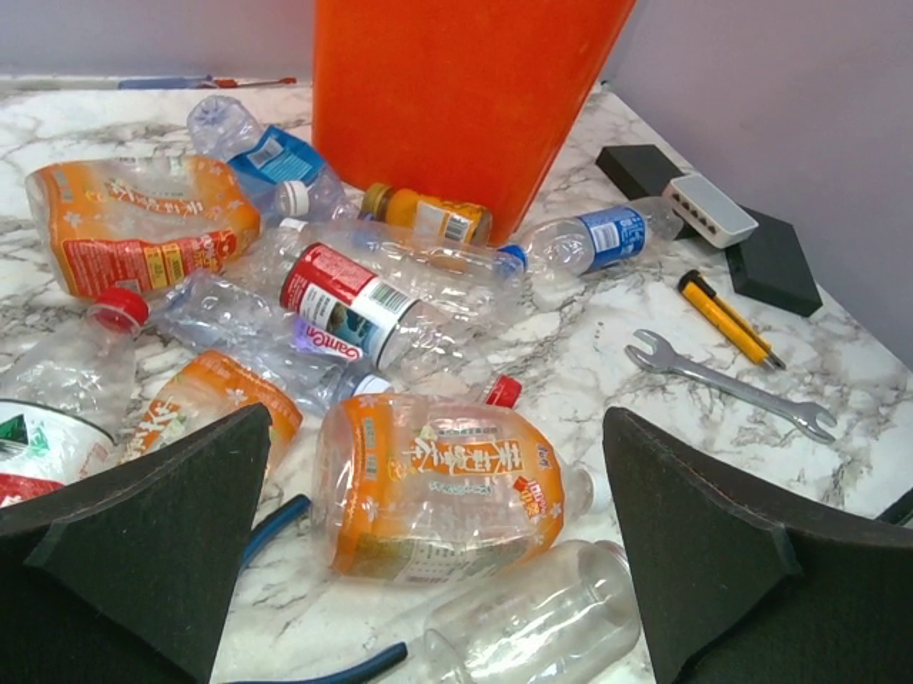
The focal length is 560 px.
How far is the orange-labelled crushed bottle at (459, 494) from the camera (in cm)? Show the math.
True size ≈ 11.0 cm
Edge pixels: (453, 581), (467, 403)
Size in the image = √((467 - 453)² + (581 - 403)²) = 179 px
Distance from the camera = focal length × true size / size in the image = 560 × 11.0 / 179 = 34.4 cm
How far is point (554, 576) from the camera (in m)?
0.368
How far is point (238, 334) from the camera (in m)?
0.418
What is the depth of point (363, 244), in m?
0.483
